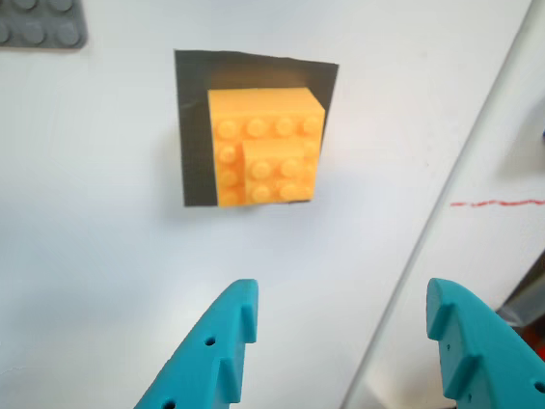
Pixel (178, 72) is less than 7.3 centimetres from camera, true? no
Depth estimate for pixel (102, 49), please. I need it in centimetres. 9.2 centimetres
What is the depth value of pixel (289, 76)? I need it in centimetres. 10.7 centimetres
Give the 3D distance separating pixel (27, 130) and pixel (349, 3). I need it in centimetres. 10.3 centimetres
Camera distance of pixel (27, 130)? I need it in centimetres. 10.1 centimetres
Please tell me the depth of pixel (228, 24) as seen from the camera. I need it in centimetres. 9.5 centimetres
